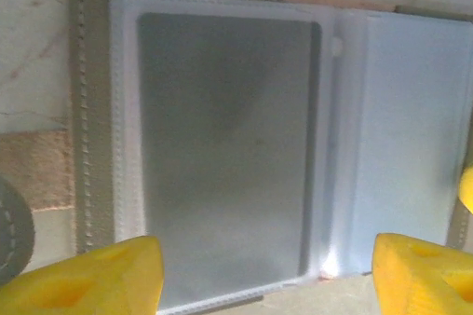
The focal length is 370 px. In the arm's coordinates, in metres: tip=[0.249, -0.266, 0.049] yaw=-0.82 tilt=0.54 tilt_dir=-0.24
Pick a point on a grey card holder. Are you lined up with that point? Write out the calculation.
Grey card holder: pixel (257, 130)
Spot straight below the gripper: (229, 215)
Offset right in the picture ≈ 0.010 m
Offset up in the picture ≈ 0.027 m
Picture right, in the arm's axes = (cos(yaw), sin(yaw)) = (cos(-0.82), sin(-0.82)) = (0.682, -0.731)
Picture up, in the arm's axes = (-sin(yaw), cos(yaw)) = (0.731, 0.682)
Move = offset right × picture right + offset up × picture up = 0.010 × (0.682, -0.731) + 0.027 × (0.731, 0.682) = (0.027, 0.011) m
Target = tip + move = (0.249, -0.266) + (0.027, 0.011) = (0.276, -0.255) m
Length of the move = √(0.027² + 0.011²) = 0.029 m
Lined up (within 0.02 m)? 0.029 ≥ 0.02, so no
